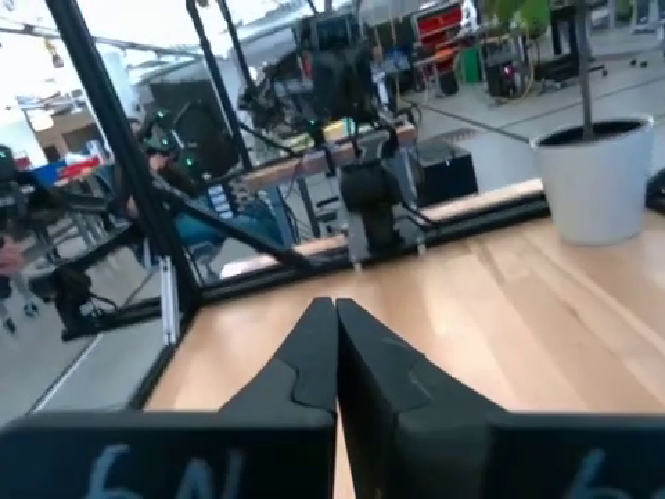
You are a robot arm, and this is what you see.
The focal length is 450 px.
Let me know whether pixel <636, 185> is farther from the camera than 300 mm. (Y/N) Y.
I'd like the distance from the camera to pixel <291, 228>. 2332 mm.
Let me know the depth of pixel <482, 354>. 477 mm.
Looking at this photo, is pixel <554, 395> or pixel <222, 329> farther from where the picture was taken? Pixel <222, 329>.
